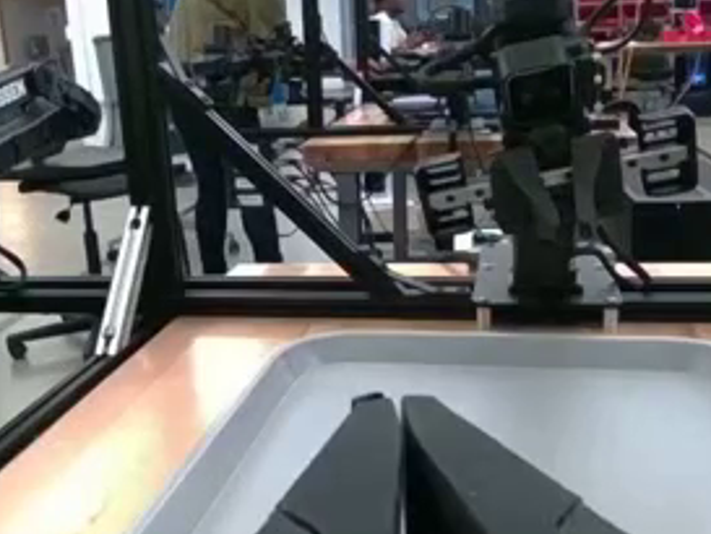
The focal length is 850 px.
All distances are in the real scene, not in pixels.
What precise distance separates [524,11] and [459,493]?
0.557m

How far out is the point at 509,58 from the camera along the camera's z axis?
1.897ft

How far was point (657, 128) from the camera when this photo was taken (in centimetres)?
59.0

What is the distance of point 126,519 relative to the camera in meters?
0.460

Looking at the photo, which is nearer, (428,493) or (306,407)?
(428,493)

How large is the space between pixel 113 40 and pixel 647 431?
0.552 meters

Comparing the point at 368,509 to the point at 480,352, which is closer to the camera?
the point at 368,509

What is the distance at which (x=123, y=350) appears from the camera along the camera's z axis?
2.371 ft

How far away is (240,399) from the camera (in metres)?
0.550

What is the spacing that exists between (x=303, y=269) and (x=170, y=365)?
0.217m

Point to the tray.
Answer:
(540, 381)

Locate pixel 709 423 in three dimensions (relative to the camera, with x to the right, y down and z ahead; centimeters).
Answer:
(22.2, 9.9, 53.4)

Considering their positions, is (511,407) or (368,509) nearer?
(368,509)

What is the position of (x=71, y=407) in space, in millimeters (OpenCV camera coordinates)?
(-213, 106, 623)

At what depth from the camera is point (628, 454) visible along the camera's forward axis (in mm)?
503

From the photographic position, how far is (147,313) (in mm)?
789

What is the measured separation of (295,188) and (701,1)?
4884mm

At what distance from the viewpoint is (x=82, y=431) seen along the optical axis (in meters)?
0.574
